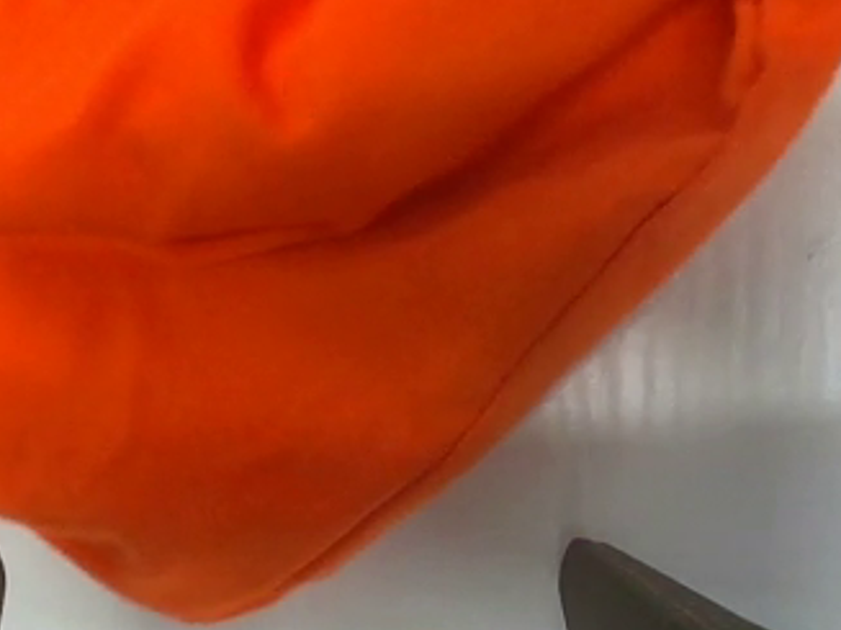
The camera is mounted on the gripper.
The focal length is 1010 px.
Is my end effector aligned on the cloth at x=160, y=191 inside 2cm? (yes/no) No.
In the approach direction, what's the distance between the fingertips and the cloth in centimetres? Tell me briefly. 4.2cm from the fingertips.
